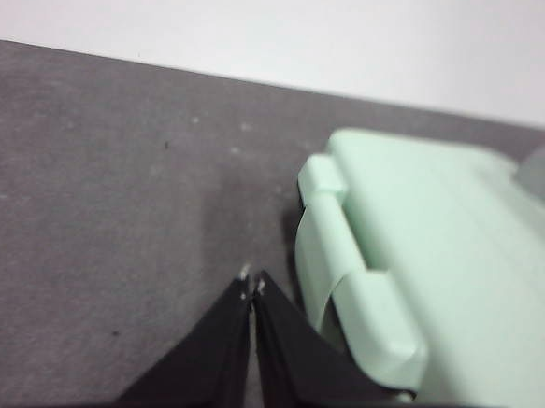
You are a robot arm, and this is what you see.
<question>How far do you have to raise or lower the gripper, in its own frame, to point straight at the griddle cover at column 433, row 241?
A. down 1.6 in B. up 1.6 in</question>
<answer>A</answer>
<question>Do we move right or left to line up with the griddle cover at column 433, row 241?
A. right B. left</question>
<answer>A</answer>
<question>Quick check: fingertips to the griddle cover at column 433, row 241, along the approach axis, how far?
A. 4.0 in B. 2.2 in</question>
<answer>A</answer>
